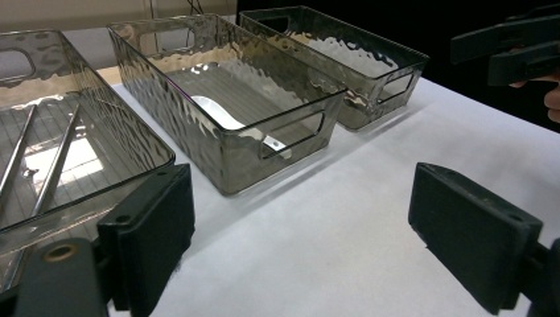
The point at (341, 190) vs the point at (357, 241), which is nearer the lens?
the point at (357, 241)

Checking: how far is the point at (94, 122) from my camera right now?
31.5cm

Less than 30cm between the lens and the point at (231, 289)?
yes

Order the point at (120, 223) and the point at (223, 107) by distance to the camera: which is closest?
the point at (120, 223)

